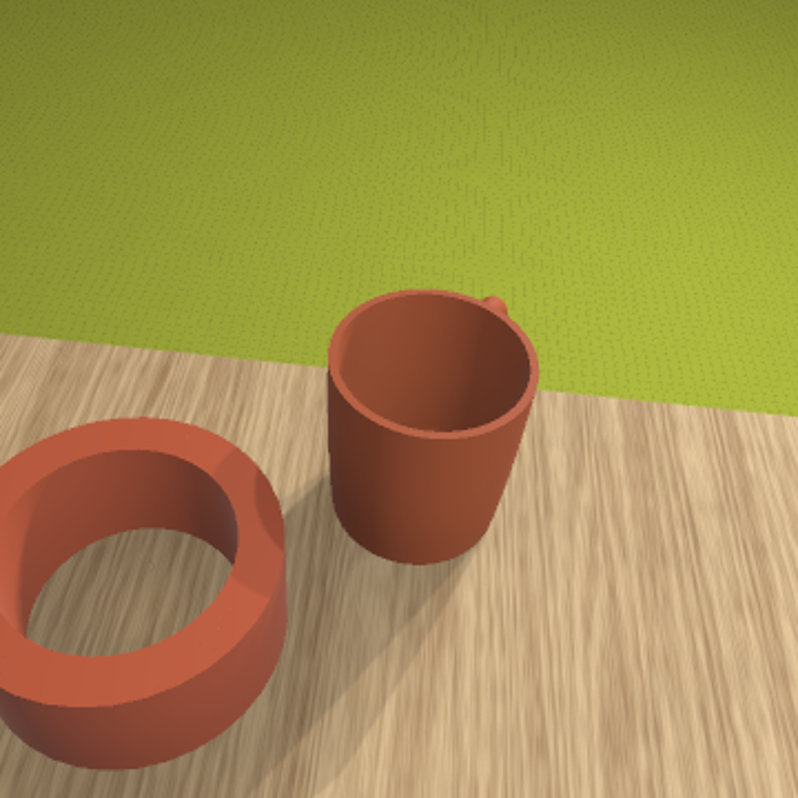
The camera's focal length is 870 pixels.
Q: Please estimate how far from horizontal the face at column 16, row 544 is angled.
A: 90°
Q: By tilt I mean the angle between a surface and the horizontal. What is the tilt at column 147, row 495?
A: 90°
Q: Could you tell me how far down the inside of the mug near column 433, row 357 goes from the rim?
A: 70 millimetres
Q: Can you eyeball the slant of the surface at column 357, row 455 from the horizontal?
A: 89°
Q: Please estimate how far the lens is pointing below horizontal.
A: 47°
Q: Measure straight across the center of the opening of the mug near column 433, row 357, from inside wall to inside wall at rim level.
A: 66 millimetres
